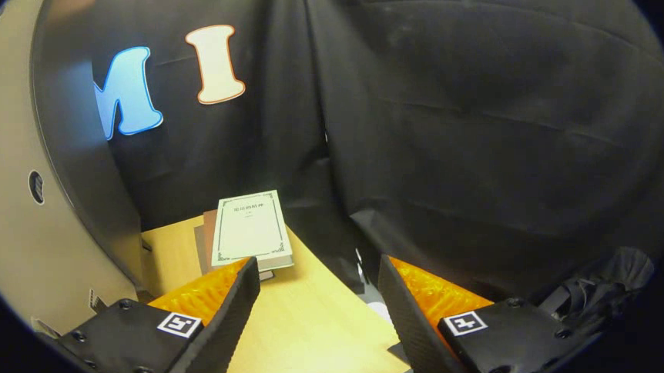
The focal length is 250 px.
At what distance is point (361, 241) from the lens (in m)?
1.070

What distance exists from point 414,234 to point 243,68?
911 millimetres

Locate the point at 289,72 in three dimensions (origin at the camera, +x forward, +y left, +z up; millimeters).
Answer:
(807, 154, 470)

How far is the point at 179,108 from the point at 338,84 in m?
0.546

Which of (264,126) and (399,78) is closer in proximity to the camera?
(399,78)

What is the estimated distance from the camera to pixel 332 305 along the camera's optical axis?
0.512m

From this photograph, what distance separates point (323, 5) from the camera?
66.4cm

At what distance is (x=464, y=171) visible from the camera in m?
0.645

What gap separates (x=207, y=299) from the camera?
95 millimetres

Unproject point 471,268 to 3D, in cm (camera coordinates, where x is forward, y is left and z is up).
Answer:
(74.1, -49.3, -34.5)

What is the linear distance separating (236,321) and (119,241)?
1.327ft

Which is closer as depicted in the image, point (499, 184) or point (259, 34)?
point (499, 184)

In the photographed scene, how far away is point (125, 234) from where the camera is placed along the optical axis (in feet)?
1.200

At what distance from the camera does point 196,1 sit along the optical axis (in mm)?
512

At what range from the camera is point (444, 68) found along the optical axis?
0.550 metres

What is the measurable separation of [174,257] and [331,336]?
495 mm

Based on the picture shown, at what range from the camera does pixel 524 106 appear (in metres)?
0.449

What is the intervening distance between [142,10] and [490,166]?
120.1cm

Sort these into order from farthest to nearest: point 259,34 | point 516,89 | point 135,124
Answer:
point 259,34 → point 135,124 → point 516,89

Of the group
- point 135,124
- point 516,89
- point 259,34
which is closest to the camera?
point 516,89

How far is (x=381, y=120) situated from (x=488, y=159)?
36.3 centimetres

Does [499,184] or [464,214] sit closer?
[499,184]

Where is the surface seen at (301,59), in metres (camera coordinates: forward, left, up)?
(0.792, 0.108, 0.526)
